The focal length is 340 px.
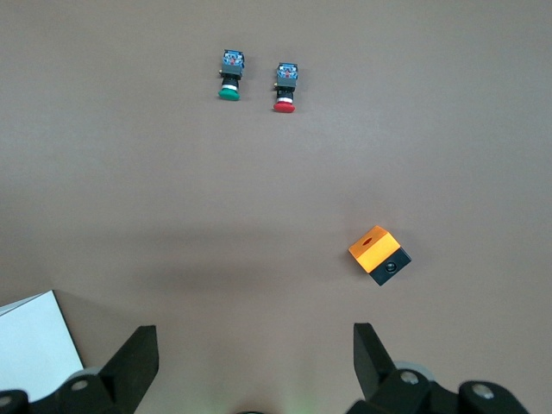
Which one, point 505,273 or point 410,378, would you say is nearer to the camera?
point 410,378

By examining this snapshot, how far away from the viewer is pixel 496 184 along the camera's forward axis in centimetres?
62.5

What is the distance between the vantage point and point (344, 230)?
2.103 feet

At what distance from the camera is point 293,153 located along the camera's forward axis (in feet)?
2.049

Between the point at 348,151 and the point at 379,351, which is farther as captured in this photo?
the point at 348,151

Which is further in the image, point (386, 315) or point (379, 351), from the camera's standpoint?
point (386, 315)

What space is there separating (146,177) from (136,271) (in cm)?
18.7

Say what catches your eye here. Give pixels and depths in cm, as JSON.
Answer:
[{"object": "red button", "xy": [285, 86], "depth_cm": 58.1}, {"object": "green-capped button", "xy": [230, 78], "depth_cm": 59.0}]

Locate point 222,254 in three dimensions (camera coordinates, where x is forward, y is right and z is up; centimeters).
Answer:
(65.0, -10.7, -8.9)

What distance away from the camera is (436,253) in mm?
643

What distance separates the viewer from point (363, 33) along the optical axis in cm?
59.6

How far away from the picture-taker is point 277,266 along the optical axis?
25.66 inches

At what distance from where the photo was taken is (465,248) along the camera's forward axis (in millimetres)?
641

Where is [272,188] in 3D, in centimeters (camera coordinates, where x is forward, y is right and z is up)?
(63.3, -1.1, 3.8)

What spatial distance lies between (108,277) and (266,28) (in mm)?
564

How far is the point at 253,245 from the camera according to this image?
0.647 m

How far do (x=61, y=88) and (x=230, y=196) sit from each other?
37.2 centimetres

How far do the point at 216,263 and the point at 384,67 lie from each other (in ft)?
1.581
